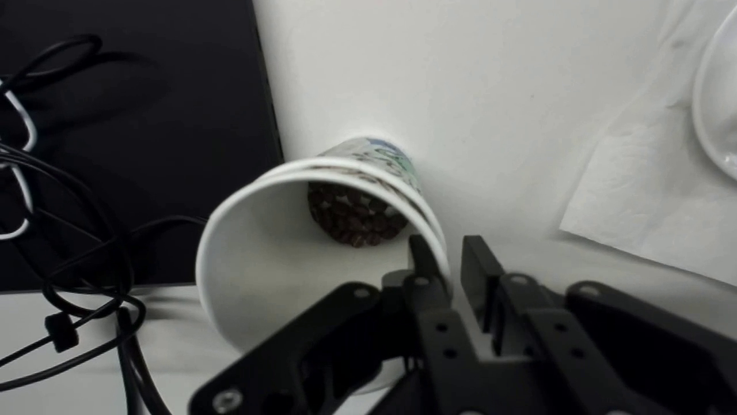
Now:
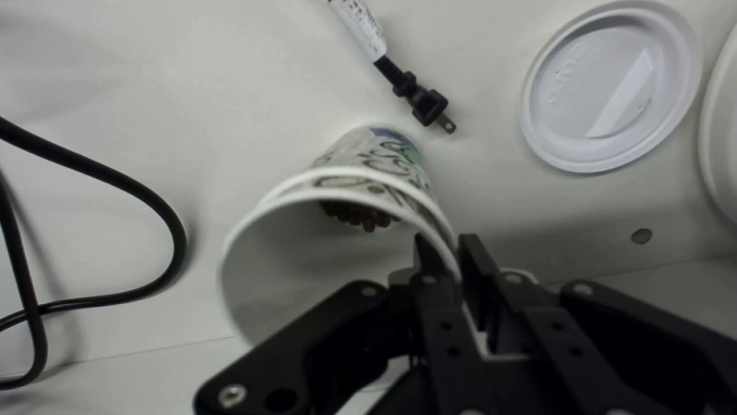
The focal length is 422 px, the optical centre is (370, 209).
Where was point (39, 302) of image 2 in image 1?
out of view
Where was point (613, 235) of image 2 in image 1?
out of view
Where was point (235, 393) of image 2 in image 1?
on the gripper
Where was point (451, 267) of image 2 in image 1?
on the gripper
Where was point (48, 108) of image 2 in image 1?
[196, 368]
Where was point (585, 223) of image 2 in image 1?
out of view
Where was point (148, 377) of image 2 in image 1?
out of view
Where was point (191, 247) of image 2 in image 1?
out of view
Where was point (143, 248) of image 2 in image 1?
out of view
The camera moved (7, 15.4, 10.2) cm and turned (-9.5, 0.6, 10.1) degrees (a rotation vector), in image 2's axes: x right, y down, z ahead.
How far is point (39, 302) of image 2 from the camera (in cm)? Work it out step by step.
In image 1: out of view, so can't triangulate
Depth: about 34.3 cm
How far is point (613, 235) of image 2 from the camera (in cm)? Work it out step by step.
In image 1: out of view, so can't triangulate
Depth: about 28.5 cm
